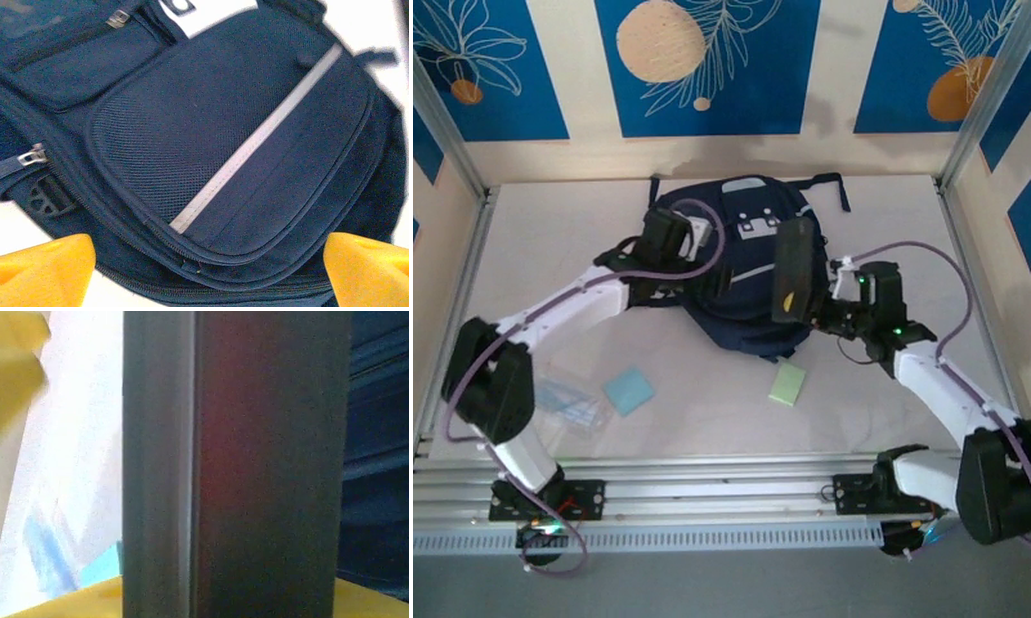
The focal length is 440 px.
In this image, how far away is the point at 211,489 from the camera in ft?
0.168

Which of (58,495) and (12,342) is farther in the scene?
(58,495)

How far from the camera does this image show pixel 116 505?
0.441 metres

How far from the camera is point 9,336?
0.251 m

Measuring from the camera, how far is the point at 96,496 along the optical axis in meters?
0.479

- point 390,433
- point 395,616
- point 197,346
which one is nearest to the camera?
point 197,346

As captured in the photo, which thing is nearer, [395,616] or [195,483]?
[195,483]

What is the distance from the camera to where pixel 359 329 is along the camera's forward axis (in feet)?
0.800

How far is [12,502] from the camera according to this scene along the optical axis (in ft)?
2.296

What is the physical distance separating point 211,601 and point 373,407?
205 mm

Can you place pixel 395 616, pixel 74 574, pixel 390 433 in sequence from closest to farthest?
pixel 395 616 → pixel 390 433 → pixel 74 574

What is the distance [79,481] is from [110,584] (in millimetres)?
455

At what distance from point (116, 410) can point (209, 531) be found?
44.0cm

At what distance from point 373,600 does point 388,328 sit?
19.6 centimetres

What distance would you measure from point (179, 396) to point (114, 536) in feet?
1.315

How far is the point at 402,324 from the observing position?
0.225 metres

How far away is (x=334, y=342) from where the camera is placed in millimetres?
51

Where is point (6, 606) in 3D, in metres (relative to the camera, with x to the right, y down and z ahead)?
(-0.283, 0.201, 0.643)

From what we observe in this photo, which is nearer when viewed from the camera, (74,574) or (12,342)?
(12,342)

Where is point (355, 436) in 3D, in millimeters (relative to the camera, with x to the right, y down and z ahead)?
(83, -15, 236)

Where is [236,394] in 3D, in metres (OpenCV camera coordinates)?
(0.004, -0.008, 0.050)

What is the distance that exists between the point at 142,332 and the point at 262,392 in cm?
1.6

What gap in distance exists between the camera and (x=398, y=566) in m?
0.207
